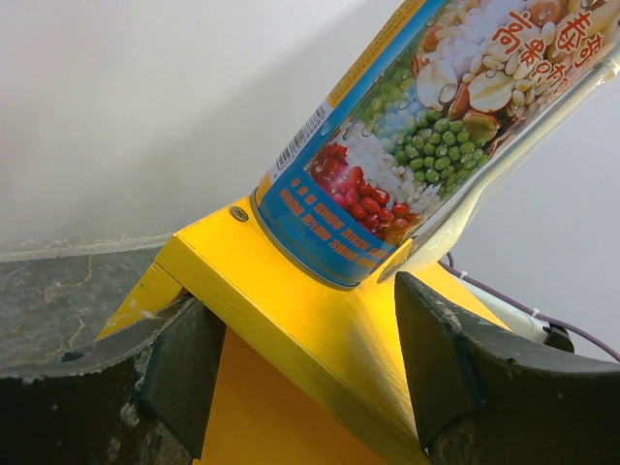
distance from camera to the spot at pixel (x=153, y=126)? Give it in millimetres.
Around 453 millimetres.
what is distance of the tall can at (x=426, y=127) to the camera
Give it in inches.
That's 4.7 inches.
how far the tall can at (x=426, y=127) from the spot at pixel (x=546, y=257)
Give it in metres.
It's about 0.680 metres.
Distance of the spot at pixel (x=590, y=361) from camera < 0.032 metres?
no
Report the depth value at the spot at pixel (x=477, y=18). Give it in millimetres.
The spot at pixel (x=477, y=18) sits about 109 millimetres away.
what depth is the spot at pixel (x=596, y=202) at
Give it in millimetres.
That's 630 millimetres.
